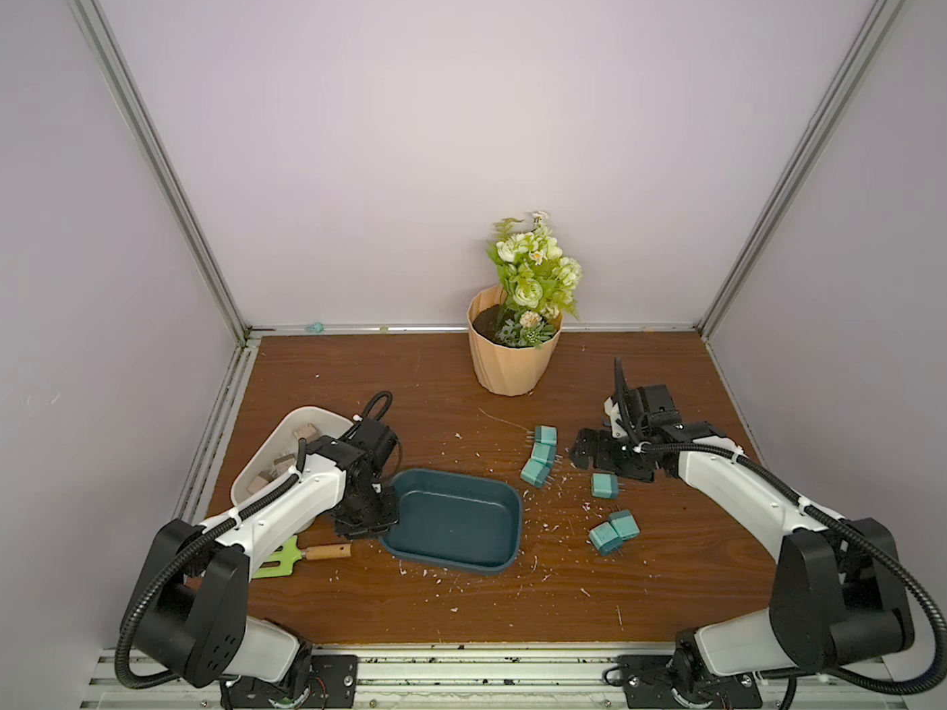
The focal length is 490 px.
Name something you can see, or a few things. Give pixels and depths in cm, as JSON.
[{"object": "peach ribbed flower pot", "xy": [501, 367], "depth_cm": 99.9}, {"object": "artificial green flower plant", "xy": [539, 284], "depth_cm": 92.4}]
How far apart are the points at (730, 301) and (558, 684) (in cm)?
91.0
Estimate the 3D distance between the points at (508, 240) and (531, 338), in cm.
19.4
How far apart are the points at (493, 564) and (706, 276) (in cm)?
82.3
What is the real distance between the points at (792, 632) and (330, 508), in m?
0.498
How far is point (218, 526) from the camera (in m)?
0.462
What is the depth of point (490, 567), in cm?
79.4
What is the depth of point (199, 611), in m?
0.429
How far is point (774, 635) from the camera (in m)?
0.481
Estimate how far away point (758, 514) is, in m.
0.509
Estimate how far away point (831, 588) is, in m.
0.431
